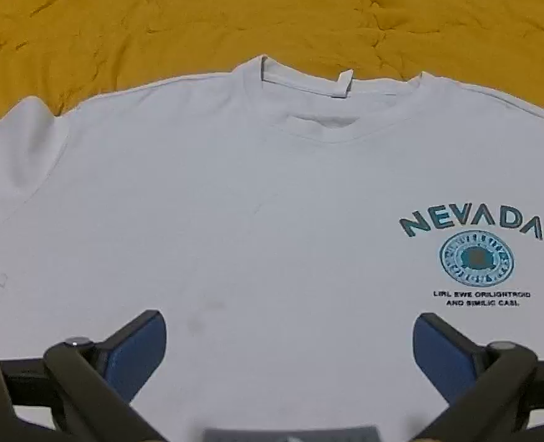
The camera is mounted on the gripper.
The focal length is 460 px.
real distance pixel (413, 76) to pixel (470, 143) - 4.3 inches.
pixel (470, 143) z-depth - 13.5 inches.
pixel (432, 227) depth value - 11.4 inches.
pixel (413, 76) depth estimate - 16.5 inches.
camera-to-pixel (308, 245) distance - 11.4 inches.
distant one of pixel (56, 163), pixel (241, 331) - Pixel (56, 163).
